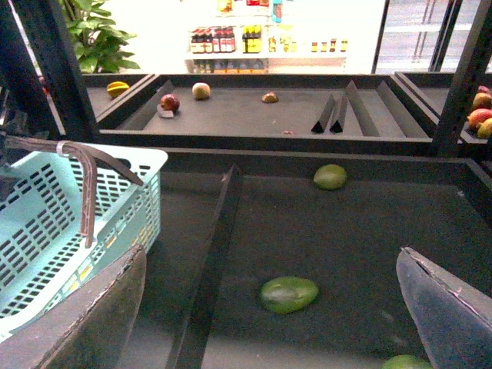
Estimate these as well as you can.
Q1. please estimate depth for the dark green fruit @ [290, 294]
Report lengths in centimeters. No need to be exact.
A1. Estimated at 51 cm.

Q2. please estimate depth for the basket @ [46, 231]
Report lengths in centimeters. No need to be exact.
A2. Estimated at 64 cm.

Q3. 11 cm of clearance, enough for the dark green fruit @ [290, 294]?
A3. Yes

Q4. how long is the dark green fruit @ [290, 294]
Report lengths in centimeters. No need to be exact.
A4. About 10 cm.

